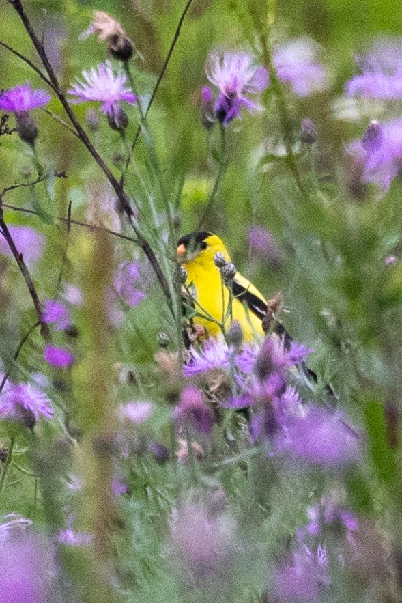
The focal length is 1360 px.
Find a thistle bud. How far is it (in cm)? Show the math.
Location: (207, 108)
Opposite edges: (206, 86), (208, 129)
Size in pixels = sqrt((208 - 206)^2 + (129 - 86)^2) = 43 px
True size ≈ 2.0 cm
Distance from the camera = focal length * true size / size in pixels = 1360 * 2.0 / 43 = 63.3 cm
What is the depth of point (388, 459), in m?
0.327
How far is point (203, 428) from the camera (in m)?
0.502
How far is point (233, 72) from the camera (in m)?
0.614
